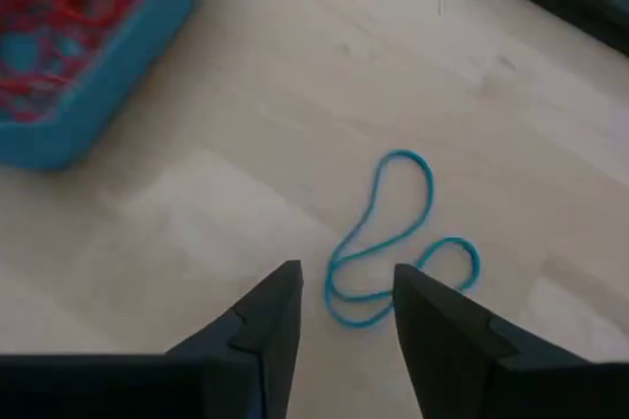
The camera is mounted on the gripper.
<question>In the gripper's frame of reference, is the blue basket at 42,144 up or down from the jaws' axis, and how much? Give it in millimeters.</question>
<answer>29 millimeters up</answer>
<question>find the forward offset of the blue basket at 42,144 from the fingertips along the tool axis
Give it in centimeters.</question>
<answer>5.1 centimeters</answer>
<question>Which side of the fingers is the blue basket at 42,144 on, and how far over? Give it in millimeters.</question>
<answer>118 millimeters left</answer>
